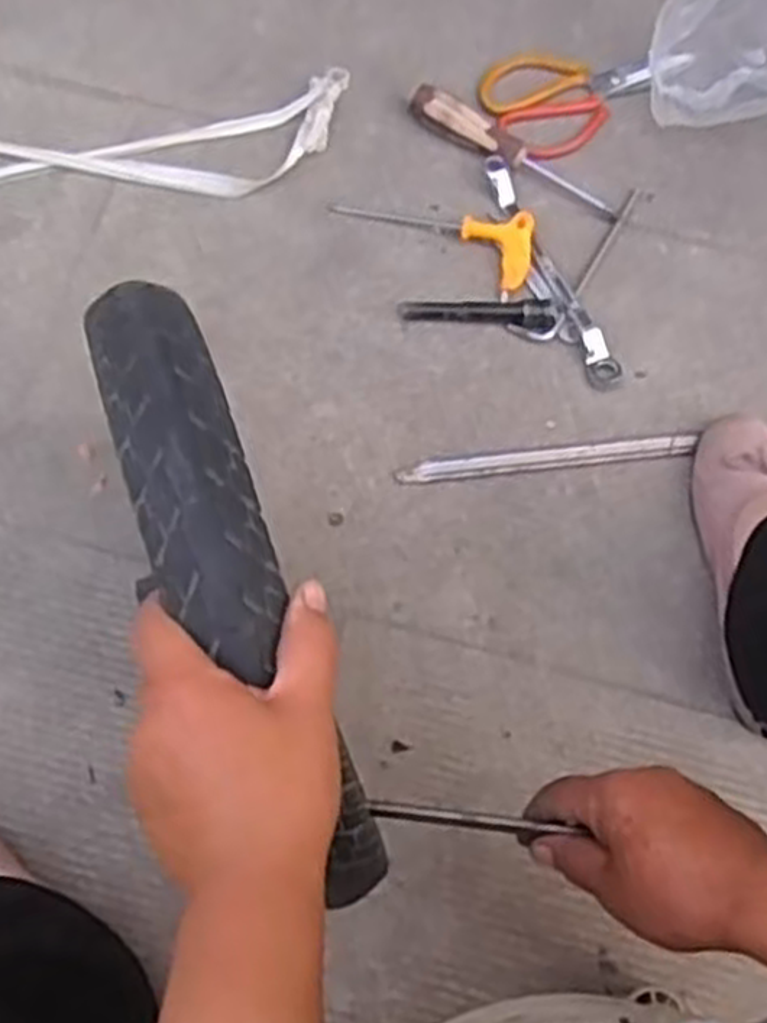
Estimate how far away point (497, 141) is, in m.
0.89
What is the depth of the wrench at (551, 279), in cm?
87.5
